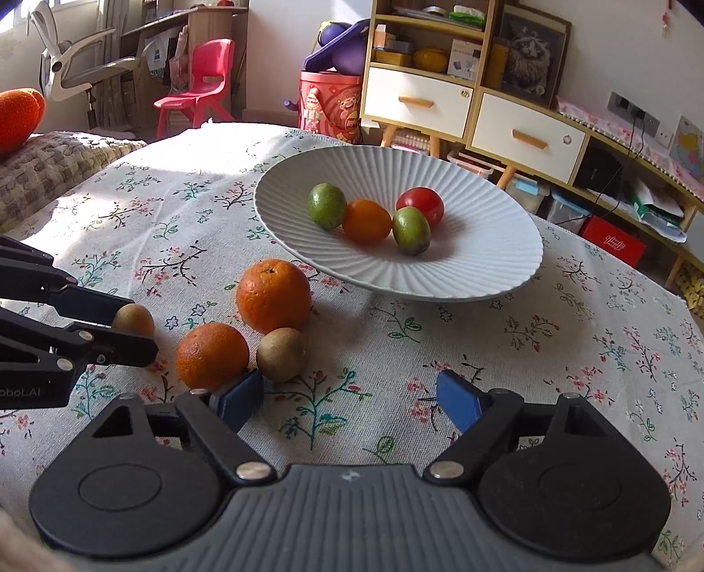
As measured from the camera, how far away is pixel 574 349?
19.5 cm

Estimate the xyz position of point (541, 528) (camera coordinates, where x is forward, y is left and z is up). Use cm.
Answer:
(3.6, -3.1, -3.7)

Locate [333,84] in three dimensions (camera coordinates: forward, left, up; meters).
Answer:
(1.015, 0.060, 0.788)

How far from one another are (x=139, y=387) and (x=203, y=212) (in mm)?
168

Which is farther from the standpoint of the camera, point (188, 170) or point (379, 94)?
point (379, 94)

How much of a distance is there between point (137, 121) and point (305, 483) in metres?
2.225

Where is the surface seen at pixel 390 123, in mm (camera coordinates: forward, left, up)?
(1034, -146, 621)

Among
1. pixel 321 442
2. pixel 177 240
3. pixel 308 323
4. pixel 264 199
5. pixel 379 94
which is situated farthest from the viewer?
pixel 379 94

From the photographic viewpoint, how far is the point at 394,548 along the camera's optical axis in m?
0.038

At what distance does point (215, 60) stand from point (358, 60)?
664mm

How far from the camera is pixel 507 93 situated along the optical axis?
0.824m

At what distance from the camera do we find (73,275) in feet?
0.625

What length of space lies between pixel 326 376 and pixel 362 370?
0.062 ft

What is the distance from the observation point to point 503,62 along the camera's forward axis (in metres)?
0.830

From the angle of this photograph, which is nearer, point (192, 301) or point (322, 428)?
point (322, 428)

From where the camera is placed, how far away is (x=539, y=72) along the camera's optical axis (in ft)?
2.782

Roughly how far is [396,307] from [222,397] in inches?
5.16

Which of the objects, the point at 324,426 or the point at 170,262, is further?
the point at 170,262

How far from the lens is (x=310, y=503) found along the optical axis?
0.048 metres

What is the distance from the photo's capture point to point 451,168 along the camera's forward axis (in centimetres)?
29.0

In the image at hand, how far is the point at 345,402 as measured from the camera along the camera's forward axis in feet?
0.495

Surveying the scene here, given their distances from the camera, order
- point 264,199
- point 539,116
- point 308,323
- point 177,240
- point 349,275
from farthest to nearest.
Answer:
point 539,116 → point 177,240 → point 264,199 → point 308,323 → point 349,275

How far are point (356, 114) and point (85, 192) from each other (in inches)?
43.79
